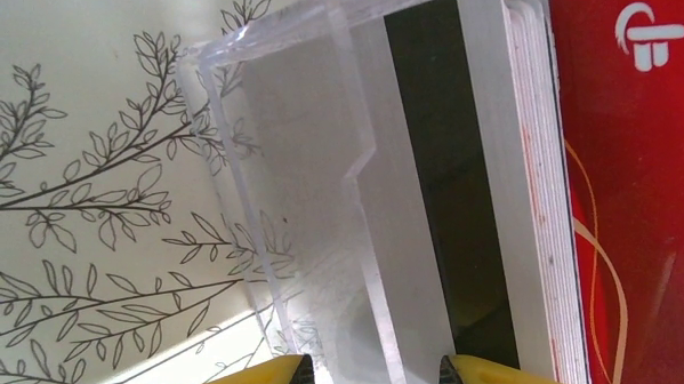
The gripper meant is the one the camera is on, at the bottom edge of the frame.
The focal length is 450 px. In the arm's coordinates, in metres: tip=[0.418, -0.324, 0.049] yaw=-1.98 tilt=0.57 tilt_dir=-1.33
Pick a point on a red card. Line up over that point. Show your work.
Red card: at (640, 190)
Going straight down, the gripper lands at: (353, 353)
Error right in the image ≈ 0.036 m
Error up in the image ≈ 0.040 m
Image right, in the arm's axes = (cos(yaw), sin(yaw)) = (cos(-1.98), sin(-1.98)) = (-0.398, -0.917)
Image up, in the arm's axes = (-sin(yaw), cos(yaw)) = (0.917, -0.398)
Move = error right · image right + error up · image up = 0.036 · (-0.398, -0.917) + 0.040 · (0.917, -0.398) = (0.022, -0.049) m
New position = tip + move = (0.418, -0.324) + (0.022, -0.049) = (0.440, -0.373) m
Distance to move = √(0.022² + (-0.049)²) = 0.054 m
Lined up already (within 0.02 m)? 0.054 ≥ 0.02, so no
